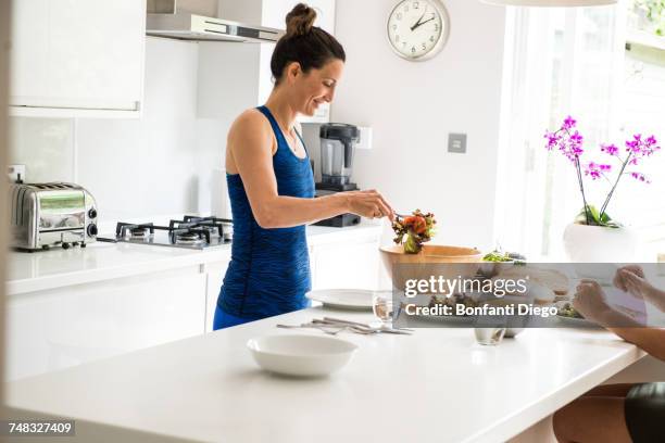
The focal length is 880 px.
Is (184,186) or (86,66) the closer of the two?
(86,66)

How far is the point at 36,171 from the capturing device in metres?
3.57

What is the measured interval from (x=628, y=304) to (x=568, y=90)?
2595 mm

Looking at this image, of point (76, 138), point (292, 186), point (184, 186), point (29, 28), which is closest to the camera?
point (292, 186)

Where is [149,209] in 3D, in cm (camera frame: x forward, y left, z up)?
(425, 88, 6)

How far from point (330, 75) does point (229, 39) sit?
5.73 ft

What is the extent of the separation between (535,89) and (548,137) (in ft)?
5.18

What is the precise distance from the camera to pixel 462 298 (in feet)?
7.43

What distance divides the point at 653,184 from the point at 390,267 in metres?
3.45

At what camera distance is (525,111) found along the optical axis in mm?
4730

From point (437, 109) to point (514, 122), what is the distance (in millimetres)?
419

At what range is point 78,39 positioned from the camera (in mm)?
3320

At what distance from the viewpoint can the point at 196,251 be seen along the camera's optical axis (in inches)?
136

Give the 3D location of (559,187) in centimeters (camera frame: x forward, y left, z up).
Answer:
(479, -123, 19)

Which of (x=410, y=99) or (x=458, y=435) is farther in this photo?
(x=410, y=99)

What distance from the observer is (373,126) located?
4992 millimetres

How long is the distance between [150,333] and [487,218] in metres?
2.10

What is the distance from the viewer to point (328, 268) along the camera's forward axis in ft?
14.2

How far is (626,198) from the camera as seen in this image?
16.5ft

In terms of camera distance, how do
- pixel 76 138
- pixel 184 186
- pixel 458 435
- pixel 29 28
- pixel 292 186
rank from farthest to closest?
pixel 184 186, pixel 76 138, pixel 29 28, pixel 292 186, pixel 458 435

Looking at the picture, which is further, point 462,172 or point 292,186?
point 462,172

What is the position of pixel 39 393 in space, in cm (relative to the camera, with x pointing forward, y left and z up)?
(149, 50, -29)

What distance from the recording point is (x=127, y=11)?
353 centimetres
